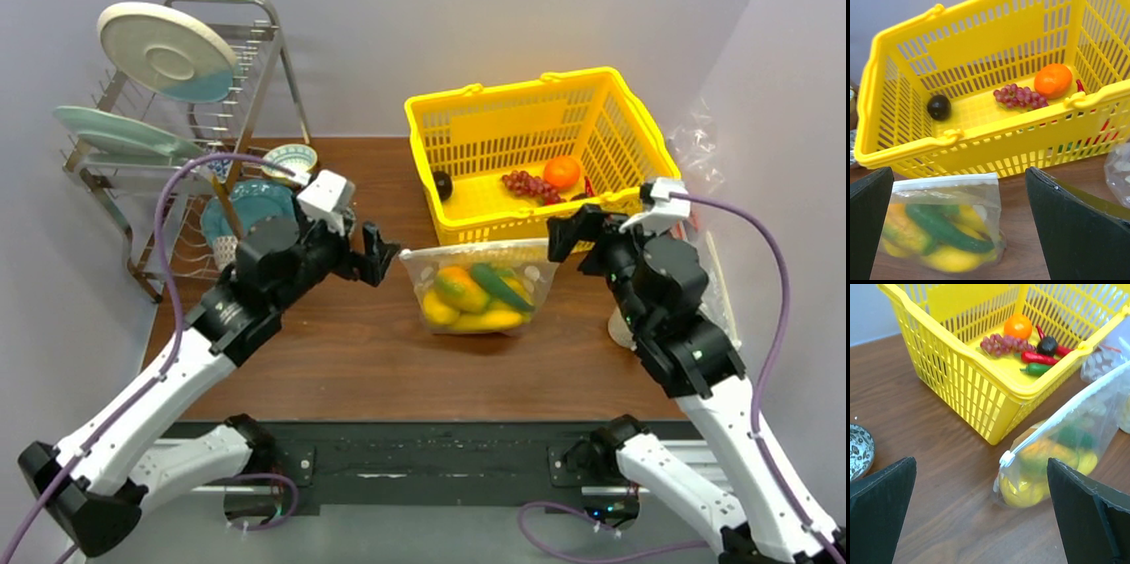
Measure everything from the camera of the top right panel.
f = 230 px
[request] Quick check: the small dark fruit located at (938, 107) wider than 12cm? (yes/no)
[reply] no
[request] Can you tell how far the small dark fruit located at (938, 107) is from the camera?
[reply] approx. 572mm
